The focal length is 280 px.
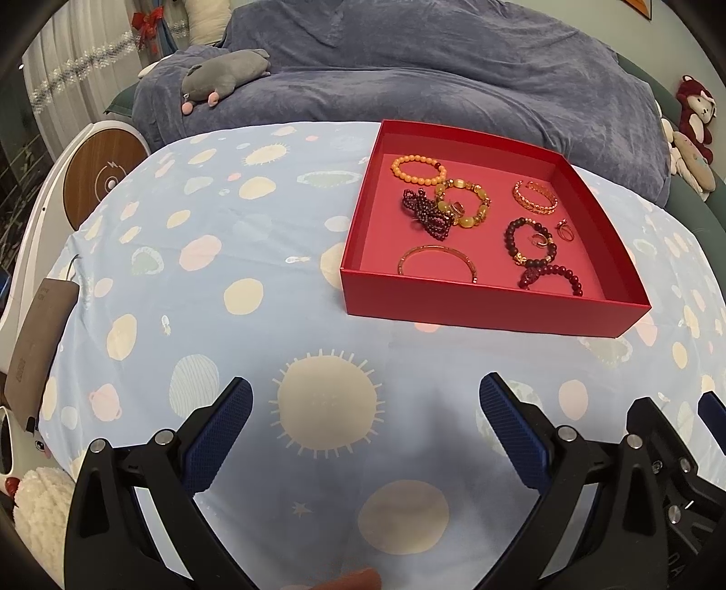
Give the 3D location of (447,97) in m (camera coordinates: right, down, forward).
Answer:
(0.253, -0.595, 0.659)

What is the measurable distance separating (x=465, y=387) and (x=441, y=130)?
28.4 cm

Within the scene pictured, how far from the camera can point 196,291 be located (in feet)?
0.681

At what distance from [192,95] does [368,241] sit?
108.4 cm

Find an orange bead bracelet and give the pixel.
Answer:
(418, 169)

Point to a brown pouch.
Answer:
(39, 336)

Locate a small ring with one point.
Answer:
(565,232)

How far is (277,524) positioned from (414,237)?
237mm

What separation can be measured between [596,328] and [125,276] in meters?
0.449

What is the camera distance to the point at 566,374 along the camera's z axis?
159 mm

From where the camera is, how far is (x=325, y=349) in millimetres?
179

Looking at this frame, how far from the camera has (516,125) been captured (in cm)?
63.9

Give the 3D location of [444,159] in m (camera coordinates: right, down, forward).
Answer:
(0.103, -0.172, 0.313)

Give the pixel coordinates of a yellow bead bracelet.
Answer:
[468, 207]

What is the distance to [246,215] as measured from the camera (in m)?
0.261

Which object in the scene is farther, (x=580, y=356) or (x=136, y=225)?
(x=136, y=225)

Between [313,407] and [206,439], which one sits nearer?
[206,439]

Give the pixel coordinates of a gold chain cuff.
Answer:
(534, 198)

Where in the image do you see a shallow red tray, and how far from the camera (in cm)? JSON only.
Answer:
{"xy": [495, 313], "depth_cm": 16.5}

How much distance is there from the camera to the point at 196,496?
0.386 feet

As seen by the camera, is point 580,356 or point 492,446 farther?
point 580,356

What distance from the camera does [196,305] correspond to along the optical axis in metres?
0.200

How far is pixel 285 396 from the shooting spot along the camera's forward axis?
0.527 ft
